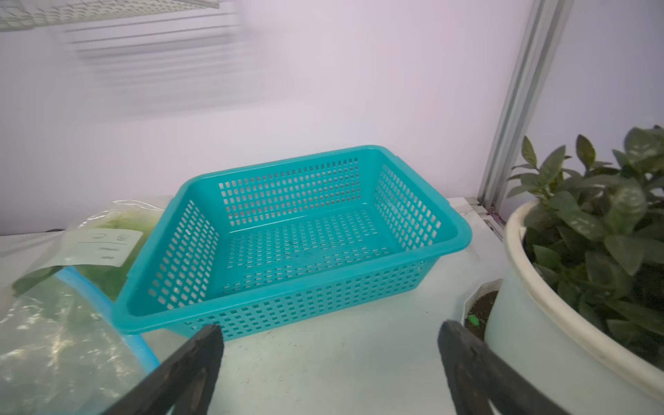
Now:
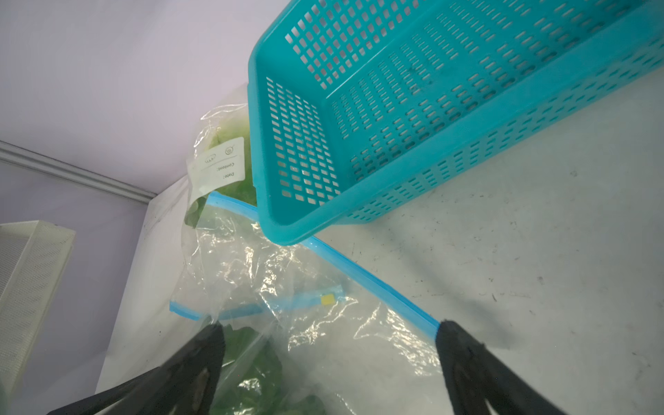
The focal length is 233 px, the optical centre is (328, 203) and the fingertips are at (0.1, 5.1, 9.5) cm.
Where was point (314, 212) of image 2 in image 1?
[162, 312]
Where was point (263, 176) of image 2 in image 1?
[140, 271]
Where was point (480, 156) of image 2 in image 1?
[306, 312]
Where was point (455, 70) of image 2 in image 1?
[312, 255]
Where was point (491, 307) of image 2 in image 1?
out of view
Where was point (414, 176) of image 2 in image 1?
[247, 305]
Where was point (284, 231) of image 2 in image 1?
[129, 320]
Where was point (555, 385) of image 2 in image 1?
out of view
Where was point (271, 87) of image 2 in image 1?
[190, 208]
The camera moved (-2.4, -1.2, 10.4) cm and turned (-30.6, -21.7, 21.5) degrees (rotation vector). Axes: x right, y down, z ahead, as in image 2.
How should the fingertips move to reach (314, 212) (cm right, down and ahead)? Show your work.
In image 1: (162, 312)
Lens distortion: small, but non-square pixels can throw off triangulation
Depth by eye ≈ 15.6 cm
Right of the camera = (x − centre x) × depth / focal length = (314 − 328) × 15.6 / 233 = -0.9 cm
Down from the camera = (y − centre y) × depth / focal length = (212 − 203) × 15.6 / 233 = 0.6 cm
Offset = (right, down, depth) − fingertips = (-0.9, 0.6, 15.6) − (0.1, 5.1, 9.5) = (-1.0, -4.5, 6.1) cm
Between the fingers? no
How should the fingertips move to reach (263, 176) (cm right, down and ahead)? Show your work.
In image 1: (140, 271)
Lens distortion: small
With the camera's turn undone = (140, 271) rotated by (30.6, 21.7, -21.5) degrees = (269, 180)
Parallax in x = 269 − 263 = 6 px, too small to triangulate
Depth by eye ≈ 19.1 cm
Right of the camera = (x − centre x) × depth / focal length = (263 − 328) × 19.1 / 233 = -5.3 cm
Down from the camera = (y − centre y) × depth / focal length = (176 − 203) × 19.1 / 233 = -2.2 cm
Offset = (right, down, depth) − fingertips = (-5.3, -2.2, 19.1) − (0.1, 5.1, 9.5) = (-5.4, -7.3, 9.6) cm
Between the fingers? no
